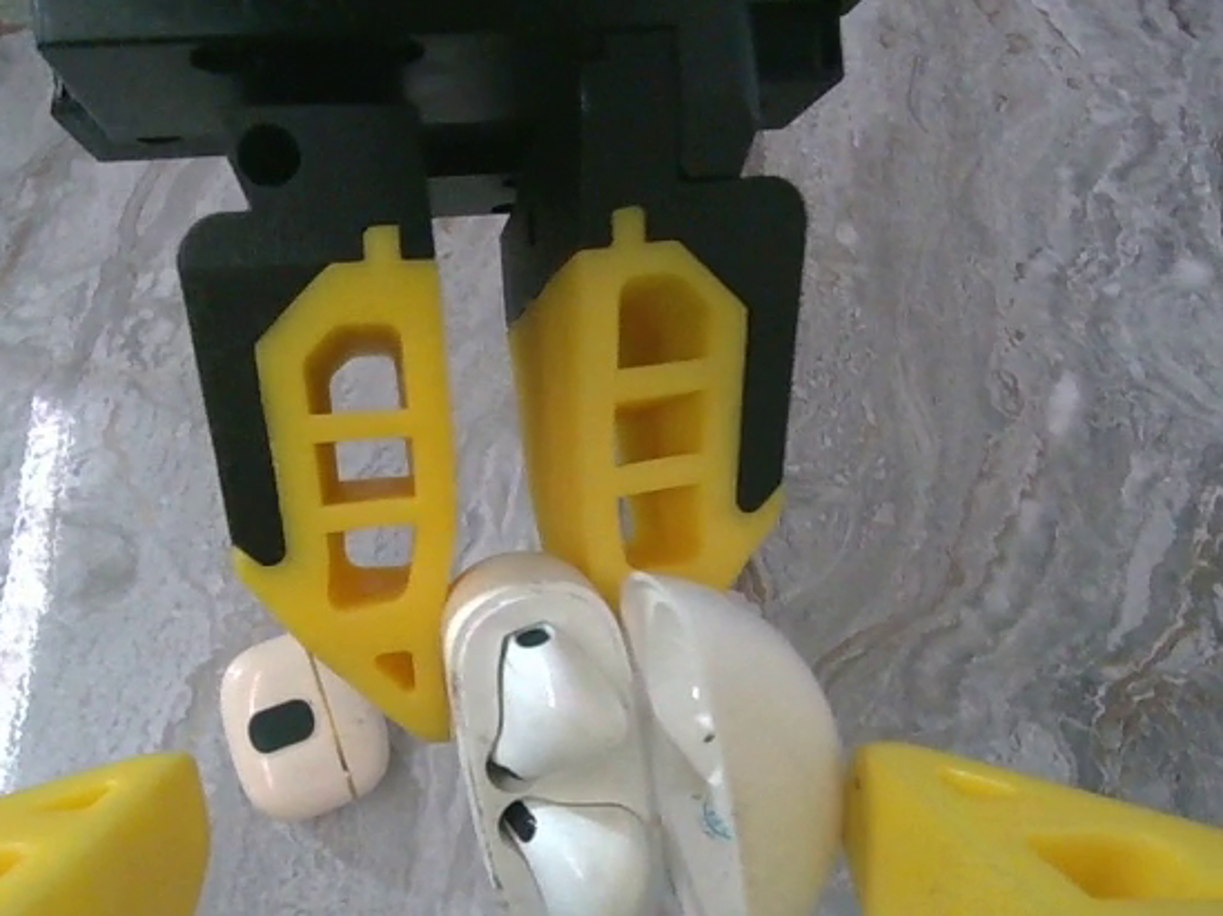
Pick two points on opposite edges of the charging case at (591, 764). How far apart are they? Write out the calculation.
Actual size ≈ 4.0 cm
Endpoints: (458, 741), (840, 807)
Size in the image = √((840 − 458)² + (807 − 741)²) = 388 px
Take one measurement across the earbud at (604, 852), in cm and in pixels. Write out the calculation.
Actual size ≈ 1.3 cm
Endpoints: (540, 888), (644, 831)
Size in the image = √((644 − 540)² + (888 − 831)²) = 119 px
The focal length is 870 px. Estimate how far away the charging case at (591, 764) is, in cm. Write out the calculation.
Distance = focal length × actual size ÷ size in the image = 870 × 4.0 ÷ 388 = 9.0 cm
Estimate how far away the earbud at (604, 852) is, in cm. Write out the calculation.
Distance = focal length × actual size ÷ size in the image = 870 × 1.3 ÷ 119 = 9.5 cm
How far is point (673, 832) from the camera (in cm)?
9.3
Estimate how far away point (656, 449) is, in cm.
11.2
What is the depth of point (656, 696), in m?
0.092
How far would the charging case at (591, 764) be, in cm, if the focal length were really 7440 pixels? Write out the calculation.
Distance = focal length × actual size ÷ size in the image = 7440 × 4.0 ÷ 388 = 76.7 cm
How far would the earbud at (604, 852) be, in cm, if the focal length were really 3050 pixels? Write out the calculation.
Distance = focal length × actual size ÷ size in the image = 3050 × 1.3 ÷ 119 = 33.3 cm
